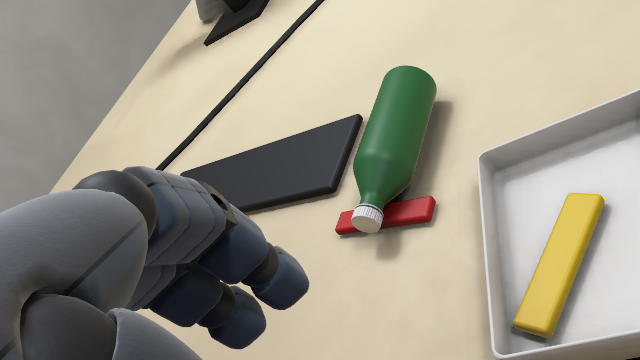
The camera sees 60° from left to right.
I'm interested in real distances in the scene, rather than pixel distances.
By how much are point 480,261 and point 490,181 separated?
0.086 meters

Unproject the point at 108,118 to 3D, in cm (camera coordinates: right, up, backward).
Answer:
(-70.9, 20.6, -187.6)

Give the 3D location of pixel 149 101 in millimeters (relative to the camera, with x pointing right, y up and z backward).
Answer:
(-509, 234, -1670)

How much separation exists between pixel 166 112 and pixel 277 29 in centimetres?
38.4

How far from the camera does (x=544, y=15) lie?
69.0 cm

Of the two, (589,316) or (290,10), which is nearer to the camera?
(589,316)

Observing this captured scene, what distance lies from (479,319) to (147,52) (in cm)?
369.6

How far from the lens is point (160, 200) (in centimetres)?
12.1

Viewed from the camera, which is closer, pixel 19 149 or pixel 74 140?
pixel 19 149

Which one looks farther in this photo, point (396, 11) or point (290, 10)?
point (290, 10)

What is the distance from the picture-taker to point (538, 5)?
2.336 feet

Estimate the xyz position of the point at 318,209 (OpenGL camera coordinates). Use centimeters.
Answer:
(-0.2, -3.9, -73.4)

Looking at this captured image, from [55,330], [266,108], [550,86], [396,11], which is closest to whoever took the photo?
[55,330]

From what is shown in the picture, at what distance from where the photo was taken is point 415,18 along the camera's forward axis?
90.8 centimetres

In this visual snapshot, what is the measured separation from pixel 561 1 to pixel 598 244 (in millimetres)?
370

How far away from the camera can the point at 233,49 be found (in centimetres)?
145.7

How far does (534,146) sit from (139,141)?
115.5 centimetres

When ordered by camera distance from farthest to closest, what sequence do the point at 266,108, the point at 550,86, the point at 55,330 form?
1. the point at 266,108
2. the point at 550,86
3. the point at 55,330

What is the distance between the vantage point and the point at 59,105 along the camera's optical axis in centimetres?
327.6

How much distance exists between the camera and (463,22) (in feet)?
2.635

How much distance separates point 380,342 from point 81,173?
4.445 feet

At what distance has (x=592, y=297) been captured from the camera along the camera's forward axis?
0.421 metres

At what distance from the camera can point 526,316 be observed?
1.412 feet
